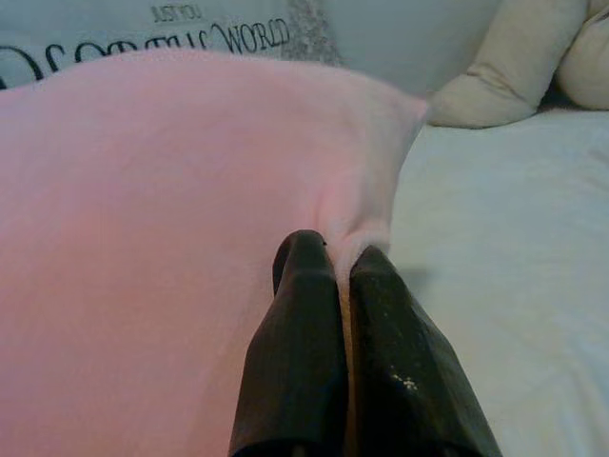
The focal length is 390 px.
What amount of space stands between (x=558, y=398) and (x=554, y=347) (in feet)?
0.167

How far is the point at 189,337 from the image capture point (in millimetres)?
96

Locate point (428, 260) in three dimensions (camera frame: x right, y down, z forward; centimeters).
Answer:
(14.3, 3.9, 44.6)

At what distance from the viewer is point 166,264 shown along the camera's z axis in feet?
0.364

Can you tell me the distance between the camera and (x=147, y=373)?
9.0 cm

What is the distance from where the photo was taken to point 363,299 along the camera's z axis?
69 millimetres

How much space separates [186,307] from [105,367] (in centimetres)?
2.3

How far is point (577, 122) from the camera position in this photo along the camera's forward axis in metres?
0.805

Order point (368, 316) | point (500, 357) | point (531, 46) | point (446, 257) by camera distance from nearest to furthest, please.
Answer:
1. point (368, 316)
2. point (500, 357)
3. point (446, 257)
4. point (531, 46)

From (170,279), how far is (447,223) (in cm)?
46.9

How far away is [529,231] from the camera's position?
46.4 centimetres

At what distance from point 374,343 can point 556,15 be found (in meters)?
1.028

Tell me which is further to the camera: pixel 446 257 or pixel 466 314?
pixel 446 257

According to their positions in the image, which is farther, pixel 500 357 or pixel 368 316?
pixel 500 357

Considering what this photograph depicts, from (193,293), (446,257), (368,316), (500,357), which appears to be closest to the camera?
(368,316)

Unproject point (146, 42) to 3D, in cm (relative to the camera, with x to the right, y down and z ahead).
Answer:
(-22.5, -26.3, 55.0)

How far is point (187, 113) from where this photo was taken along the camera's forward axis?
15.1cm

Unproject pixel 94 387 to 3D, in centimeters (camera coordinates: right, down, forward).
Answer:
(-4.9, 3.7, 9.0)

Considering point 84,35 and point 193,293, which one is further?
point 84,35

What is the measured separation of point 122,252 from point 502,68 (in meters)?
0.980

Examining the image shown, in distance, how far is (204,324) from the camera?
98 mm

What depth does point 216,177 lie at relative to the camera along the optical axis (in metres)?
0.133

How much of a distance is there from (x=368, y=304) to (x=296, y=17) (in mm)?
1035
